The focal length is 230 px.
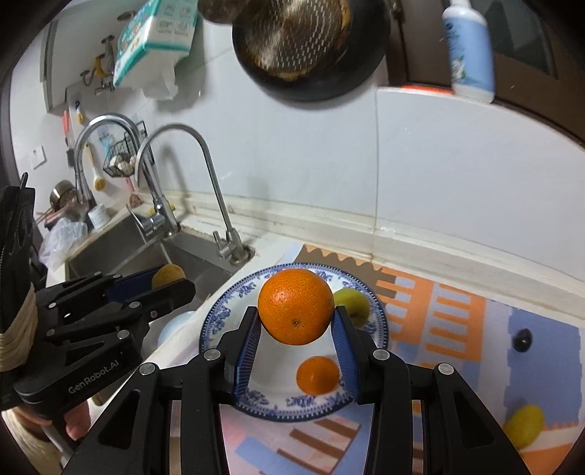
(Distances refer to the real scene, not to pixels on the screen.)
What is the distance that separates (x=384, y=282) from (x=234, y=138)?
0.35 m

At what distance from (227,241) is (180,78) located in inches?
15.11

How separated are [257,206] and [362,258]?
22.6 cm

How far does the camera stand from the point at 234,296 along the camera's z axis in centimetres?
29.8

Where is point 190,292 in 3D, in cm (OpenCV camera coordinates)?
(-7.6, 2.9, 14.7)

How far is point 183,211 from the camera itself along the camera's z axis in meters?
0.60

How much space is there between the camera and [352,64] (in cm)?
18.0

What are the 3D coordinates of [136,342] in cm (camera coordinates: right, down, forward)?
(-8.1, 4.6, 8.7)

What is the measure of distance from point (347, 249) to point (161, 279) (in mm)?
282

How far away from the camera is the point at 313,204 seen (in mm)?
369

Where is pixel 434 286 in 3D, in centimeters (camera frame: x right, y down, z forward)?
(19.1, 4.9, 26.7)

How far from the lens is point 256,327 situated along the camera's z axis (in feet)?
0.35

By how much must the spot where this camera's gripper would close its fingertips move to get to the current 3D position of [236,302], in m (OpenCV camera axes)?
(-0.082, 0.032, 0.162)

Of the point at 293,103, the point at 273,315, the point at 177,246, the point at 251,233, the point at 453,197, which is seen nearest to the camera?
the point at 273,315

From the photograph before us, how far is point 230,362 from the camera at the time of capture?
7.3cm

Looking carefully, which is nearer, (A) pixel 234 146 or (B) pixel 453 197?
(B) pixel 453 197

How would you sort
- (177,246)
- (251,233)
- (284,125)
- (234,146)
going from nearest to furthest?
(284,125) < (234,146) < (251,233) < (177,246)

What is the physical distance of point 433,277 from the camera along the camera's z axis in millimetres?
286

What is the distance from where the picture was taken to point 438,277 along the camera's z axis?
11.09 inches

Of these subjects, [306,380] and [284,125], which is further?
[284,125]

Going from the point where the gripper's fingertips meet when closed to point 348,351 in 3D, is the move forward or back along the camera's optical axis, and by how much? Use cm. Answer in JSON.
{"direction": "back", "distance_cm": 4.8}

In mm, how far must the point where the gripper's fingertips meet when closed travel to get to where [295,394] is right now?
117

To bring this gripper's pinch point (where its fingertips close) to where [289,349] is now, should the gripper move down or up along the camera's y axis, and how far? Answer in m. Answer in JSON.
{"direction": "down", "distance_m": 0.073}

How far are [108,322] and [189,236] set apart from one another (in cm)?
45.9

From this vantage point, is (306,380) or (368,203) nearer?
(306,380)

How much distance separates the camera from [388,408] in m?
0.05

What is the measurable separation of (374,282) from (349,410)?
17.5 cm
